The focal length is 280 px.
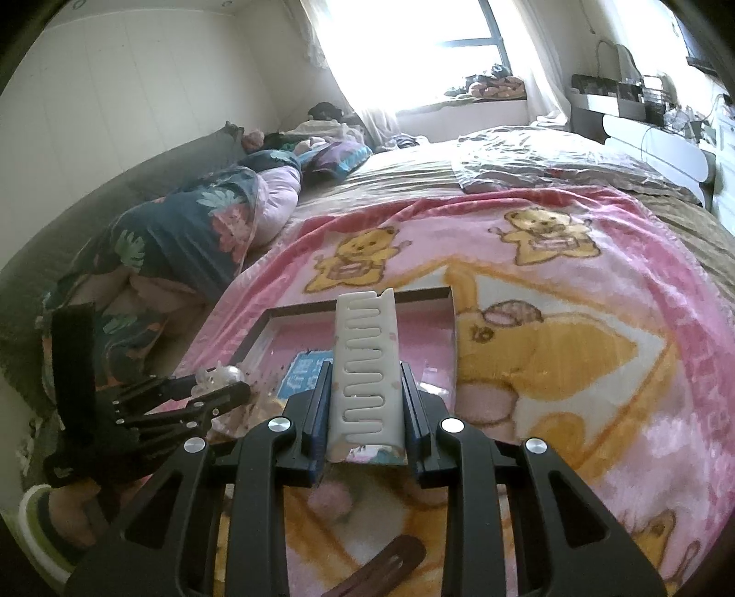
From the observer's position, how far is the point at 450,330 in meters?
0.336

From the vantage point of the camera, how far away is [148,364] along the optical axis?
1.676ft

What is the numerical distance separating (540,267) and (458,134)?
8.249 ft

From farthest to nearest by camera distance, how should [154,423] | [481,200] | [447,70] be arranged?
[447,70]
[481,200]
[154,423]

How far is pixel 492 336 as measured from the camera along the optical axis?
31.1 cm

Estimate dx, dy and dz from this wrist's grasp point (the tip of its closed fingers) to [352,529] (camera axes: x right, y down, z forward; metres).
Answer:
(-0.012, 0.161, 0.056)

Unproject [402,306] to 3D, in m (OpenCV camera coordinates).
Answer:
(0.051, 0.007, 0.383)

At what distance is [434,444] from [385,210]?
661mm

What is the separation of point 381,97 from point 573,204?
2434 millimetres

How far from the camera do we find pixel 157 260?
46.2cm

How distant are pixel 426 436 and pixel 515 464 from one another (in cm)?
2.8

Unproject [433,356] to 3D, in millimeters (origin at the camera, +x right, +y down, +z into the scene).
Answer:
(80, 63, 315)

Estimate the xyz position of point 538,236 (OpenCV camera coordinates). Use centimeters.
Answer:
(31.2, -11.7, 42.8)

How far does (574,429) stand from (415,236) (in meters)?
0.461

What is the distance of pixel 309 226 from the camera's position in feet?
2.411

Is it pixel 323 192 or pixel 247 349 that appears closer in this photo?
pixel 247 349

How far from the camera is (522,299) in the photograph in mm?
337

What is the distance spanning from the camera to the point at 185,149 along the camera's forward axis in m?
1.412

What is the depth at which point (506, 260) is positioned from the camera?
410 millimetres

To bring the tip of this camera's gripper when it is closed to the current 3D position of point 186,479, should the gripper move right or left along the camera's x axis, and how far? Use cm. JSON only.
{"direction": "left", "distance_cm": 4.4}

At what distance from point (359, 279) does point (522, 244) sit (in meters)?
0.299

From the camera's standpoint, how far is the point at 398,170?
1.082m

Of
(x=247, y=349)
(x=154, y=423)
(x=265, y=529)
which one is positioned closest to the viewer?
(x=265, y=529)

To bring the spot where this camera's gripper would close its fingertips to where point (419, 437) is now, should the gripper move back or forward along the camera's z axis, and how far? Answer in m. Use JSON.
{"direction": "back", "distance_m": 0.057}

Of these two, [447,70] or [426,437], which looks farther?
[447,70]

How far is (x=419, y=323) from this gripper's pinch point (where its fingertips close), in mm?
247

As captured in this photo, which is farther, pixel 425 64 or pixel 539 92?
pixel 425 64
